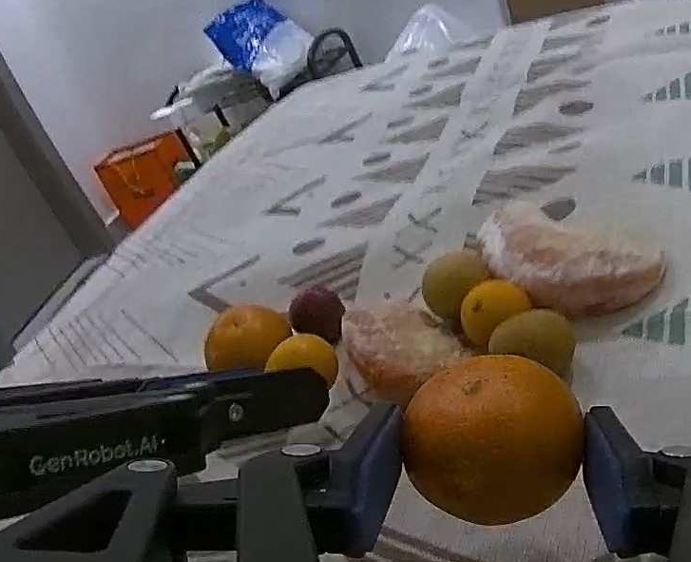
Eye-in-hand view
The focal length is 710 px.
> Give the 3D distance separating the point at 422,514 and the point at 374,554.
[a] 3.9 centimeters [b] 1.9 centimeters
b
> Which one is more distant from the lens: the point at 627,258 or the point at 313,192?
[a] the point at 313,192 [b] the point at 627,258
a
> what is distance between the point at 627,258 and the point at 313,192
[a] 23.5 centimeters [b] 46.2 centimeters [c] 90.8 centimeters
a
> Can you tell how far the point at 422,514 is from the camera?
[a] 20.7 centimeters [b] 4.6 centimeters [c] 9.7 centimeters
a
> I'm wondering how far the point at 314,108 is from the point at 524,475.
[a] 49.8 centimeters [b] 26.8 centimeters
a
